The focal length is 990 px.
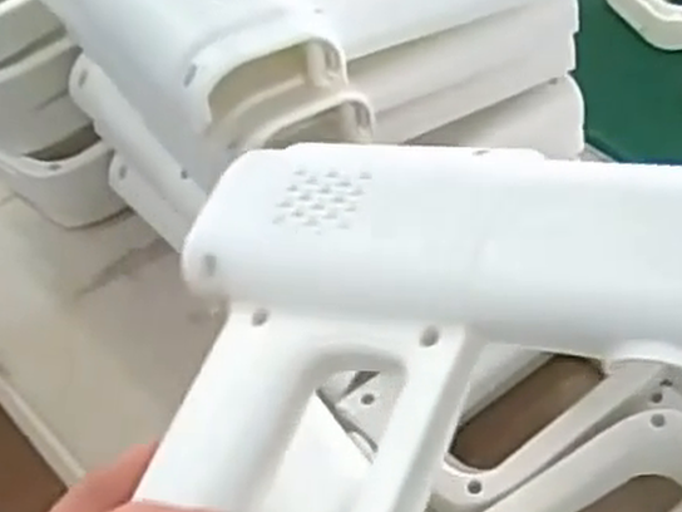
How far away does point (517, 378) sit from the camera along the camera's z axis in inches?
19.33

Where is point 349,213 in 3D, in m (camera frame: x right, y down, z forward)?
(0.003, -0.013, 0.305)

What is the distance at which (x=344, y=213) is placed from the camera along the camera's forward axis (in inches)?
12.02

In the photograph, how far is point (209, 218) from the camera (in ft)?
1.07

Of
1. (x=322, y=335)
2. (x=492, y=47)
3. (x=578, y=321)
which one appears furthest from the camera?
(x=492, y=47)

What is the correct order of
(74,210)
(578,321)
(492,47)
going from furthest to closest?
(74,210) > (492,47) > (578,321)

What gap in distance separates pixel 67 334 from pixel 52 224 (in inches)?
2.74

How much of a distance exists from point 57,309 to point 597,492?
1.001 feet

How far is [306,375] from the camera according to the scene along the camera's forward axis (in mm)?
303

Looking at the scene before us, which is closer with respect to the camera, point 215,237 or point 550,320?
point 550,320

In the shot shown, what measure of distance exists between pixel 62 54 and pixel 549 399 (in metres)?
0.30

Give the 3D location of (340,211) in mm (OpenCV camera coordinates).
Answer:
(0, -14, 306)

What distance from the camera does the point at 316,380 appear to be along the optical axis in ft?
0.99

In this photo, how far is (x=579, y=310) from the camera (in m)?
0.27

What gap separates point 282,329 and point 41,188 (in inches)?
11.92

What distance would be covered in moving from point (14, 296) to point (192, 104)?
0.25m

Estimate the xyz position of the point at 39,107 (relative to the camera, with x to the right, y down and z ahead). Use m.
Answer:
(-0.158, -0.079, 0.547)

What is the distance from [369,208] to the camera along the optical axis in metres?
0.30

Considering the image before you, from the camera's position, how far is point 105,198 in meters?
0.57

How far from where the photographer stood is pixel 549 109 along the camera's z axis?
0.48 meters

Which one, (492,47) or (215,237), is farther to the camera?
(492,47)

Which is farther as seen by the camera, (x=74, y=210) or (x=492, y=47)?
(x=74, y=210)

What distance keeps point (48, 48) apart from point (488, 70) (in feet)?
0.76
